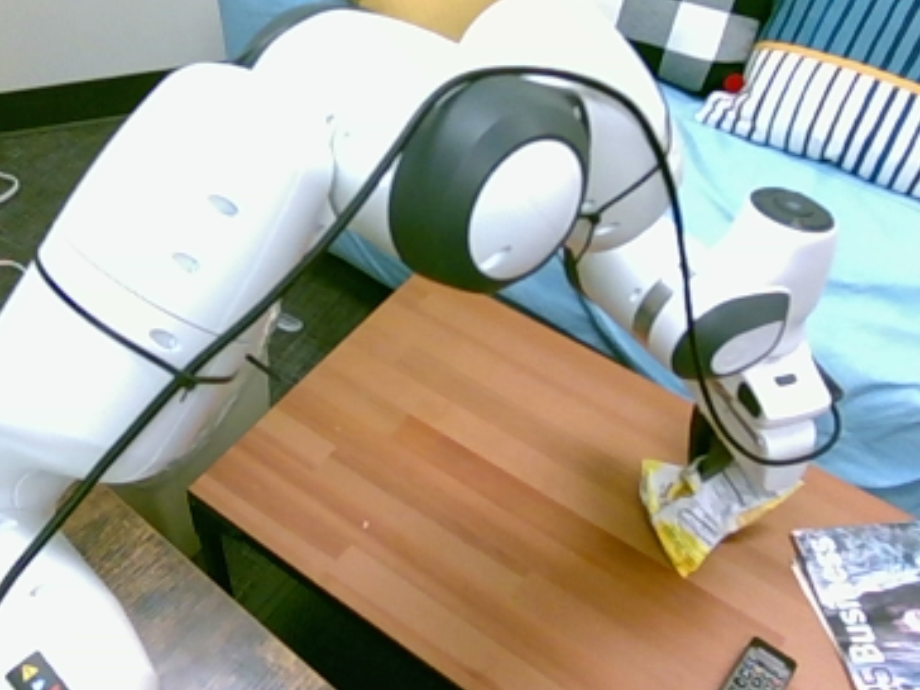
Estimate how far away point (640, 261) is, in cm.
78.6
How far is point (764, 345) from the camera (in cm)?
76.7
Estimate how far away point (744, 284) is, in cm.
74.8
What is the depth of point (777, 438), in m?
0.83
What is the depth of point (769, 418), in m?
0.82
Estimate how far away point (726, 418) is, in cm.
90.7
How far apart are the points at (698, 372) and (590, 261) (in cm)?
12.5
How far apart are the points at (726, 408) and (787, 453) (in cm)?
7.9
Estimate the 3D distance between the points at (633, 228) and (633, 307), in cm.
20.9
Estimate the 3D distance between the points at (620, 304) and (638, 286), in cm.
2.3
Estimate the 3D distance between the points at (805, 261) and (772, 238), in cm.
3.5
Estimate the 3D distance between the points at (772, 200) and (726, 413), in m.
0.23
